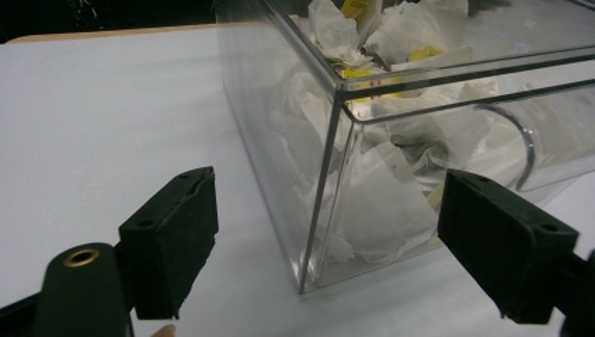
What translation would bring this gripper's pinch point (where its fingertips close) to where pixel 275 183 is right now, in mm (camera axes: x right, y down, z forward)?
(-20, -1, 31)

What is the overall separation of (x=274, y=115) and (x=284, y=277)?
8.7cm

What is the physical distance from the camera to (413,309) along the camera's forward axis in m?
0.145

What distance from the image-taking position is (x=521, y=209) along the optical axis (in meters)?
0.071

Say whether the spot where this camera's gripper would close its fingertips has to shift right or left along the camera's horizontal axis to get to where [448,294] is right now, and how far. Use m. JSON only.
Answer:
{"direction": "right", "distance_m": 0.066}

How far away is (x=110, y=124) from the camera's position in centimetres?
21.8

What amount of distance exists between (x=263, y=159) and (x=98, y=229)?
0.313 ft

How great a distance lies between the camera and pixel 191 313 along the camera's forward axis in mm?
137

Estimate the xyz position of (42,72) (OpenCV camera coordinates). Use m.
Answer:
(-0.217, -0.082, 0.257)

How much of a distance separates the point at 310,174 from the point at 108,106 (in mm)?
212

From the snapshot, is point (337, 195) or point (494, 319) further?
point (494, 319)

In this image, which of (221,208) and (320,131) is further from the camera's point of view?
(221,208)

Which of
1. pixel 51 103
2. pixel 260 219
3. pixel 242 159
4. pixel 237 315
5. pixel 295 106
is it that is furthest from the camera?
pixel 51 103

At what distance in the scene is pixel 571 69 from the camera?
0.089 m

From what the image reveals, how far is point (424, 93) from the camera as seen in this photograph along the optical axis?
0.215 feet

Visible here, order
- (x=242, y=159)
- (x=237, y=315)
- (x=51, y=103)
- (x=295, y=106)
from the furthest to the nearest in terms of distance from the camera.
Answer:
(x=51, y=103)
(x=242, y=159)
(x=237, y=315)
(x=295, y=106)

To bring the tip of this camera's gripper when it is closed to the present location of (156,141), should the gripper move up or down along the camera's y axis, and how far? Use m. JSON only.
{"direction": "up", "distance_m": 0.027}

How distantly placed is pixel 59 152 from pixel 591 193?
0.355 m

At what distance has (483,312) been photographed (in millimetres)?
146

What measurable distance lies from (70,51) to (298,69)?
0.306m

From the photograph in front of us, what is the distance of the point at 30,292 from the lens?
0.136 metres

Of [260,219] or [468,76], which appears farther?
[260,219]

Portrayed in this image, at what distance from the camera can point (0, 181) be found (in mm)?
178

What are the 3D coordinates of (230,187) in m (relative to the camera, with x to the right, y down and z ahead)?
(-0.041, 0.011, 0.187)

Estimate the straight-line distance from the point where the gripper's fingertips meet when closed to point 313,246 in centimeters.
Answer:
2.1

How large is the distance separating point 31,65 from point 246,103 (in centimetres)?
22.3

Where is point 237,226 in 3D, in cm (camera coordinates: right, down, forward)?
(-3.3, 3.2, 16.9)
